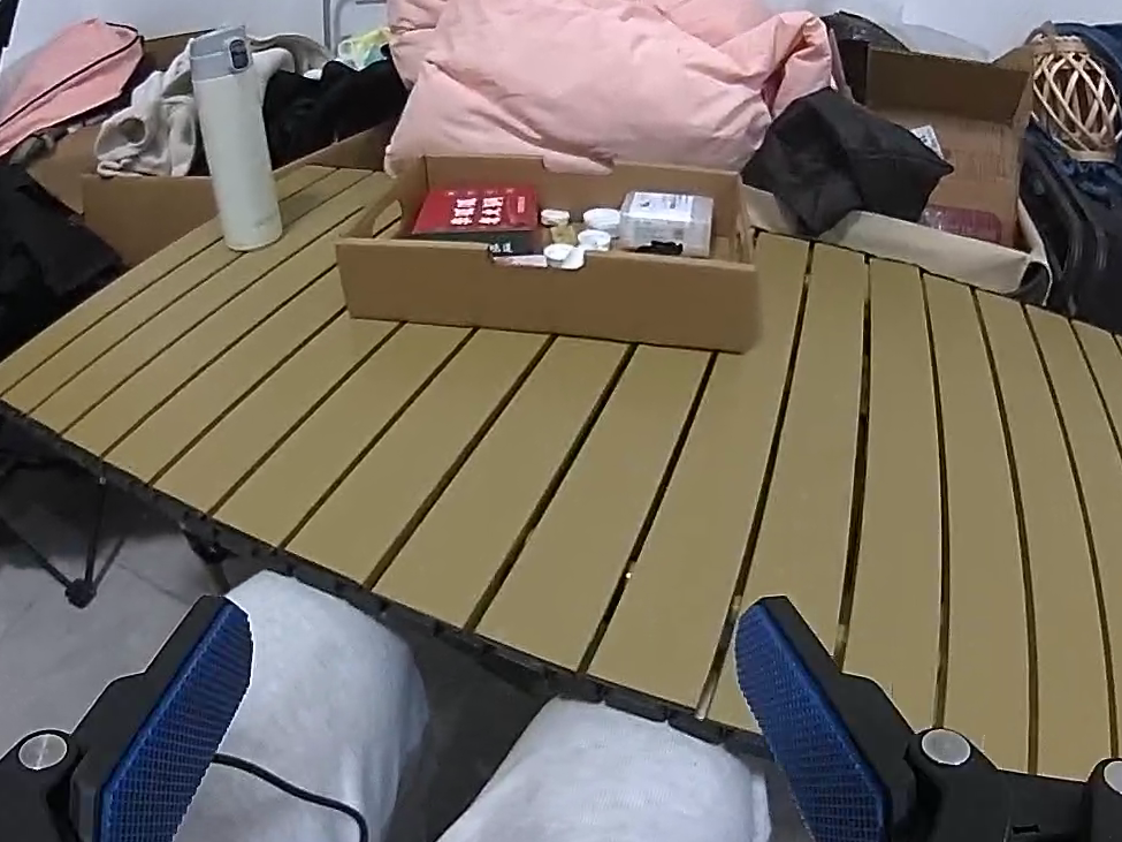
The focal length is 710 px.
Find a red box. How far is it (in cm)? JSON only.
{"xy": [496, 219], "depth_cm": 61.3}
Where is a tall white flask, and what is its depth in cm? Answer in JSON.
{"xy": [228, 83], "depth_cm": 57.3}
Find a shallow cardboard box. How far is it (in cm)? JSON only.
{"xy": [624, 297], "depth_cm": 48.9}
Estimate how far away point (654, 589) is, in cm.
34.1
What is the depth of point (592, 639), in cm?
32.2
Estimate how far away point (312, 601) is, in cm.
35.3
